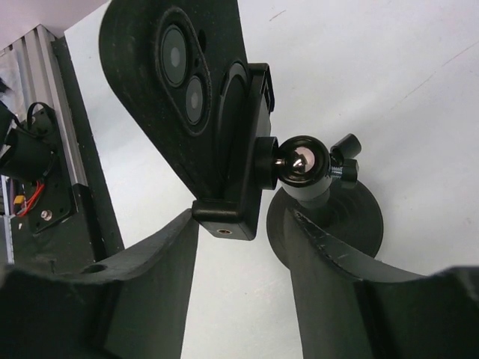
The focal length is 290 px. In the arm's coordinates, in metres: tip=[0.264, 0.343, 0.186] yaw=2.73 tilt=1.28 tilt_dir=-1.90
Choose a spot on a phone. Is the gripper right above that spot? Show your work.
Phone: pixel (174, 54)
Going straight down, the gripper lands at: (240, 215)
Offset right in the picture ≈ 0.005 m, after correcting for the viewing angle (in raw pixels, the point is left of the landing spot)
Offset up in the picture ≈ 0.024 m
Picture right, in the arm's axes = (cos(yaw), sin(yaw)) = (cos(2.73), sin(2.73)) = (-0.916, 0.400)
Picture up, in the arm's axes = (-sin(yaw), cos(yaw)) = (-0.400, -0.916)
Move = offset right × picture right + offset up × picture up = 0.005 × (-0.916, 0.400) + 0.024 × (-0.400, -0.916) = (-0.014, -0.020) m
New position = tip + move = (0.264, 0.343) + (-0.014, -0.020) = (0.250, 0.323) m
Distance to move = √((-0.014)² + (-0.020)²) = 0.024 m
Lined up (within 0.02 m)? 0.024 ≥ 0.02, so no
